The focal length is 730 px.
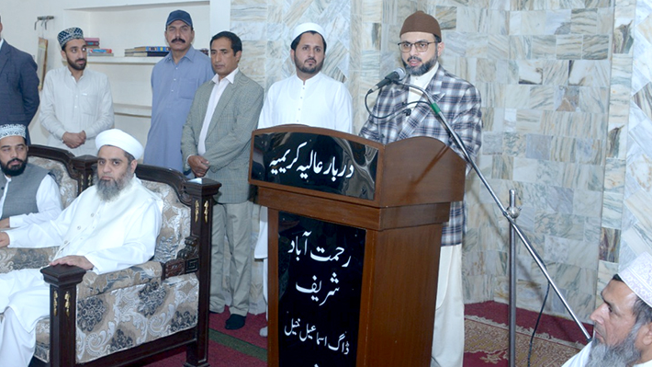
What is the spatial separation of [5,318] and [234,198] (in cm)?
160

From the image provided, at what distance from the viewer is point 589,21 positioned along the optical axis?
4.51 m

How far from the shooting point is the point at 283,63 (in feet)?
14.7

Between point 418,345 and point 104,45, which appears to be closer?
point 418,345

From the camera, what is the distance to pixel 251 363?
3.60m

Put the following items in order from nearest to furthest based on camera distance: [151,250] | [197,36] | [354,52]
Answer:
[151,250] < [354,52] < [197,36]

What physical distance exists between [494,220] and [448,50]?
3.87 ft

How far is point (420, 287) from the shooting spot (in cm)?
260

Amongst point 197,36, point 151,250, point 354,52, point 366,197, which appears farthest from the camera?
point 197,36

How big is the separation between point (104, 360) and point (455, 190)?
1546mm

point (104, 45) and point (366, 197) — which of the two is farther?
point (104, 45)

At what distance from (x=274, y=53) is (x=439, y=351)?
221 cm

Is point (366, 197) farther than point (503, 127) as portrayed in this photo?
No

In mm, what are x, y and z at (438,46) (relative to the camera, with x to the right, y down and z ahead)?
(467, -570, 3055)

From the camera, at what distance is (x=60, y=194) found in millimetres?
3712

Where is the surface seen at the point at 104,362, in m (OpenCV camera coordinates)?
(-0.90, 0.72, 2.93)

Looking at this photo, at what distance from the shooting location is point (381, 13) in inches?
164

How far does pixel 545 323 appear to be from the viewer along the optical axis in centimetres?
456

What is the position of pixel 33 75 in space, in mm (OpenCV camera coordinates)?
(-1970, -723, 4797)

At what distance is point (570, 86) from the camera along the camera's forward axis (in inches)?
183

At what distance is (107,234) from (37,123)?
3.70 metres

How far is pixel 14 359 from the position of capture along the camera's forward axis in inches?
109

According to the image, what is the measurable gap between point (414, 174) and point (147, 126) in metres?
3.83
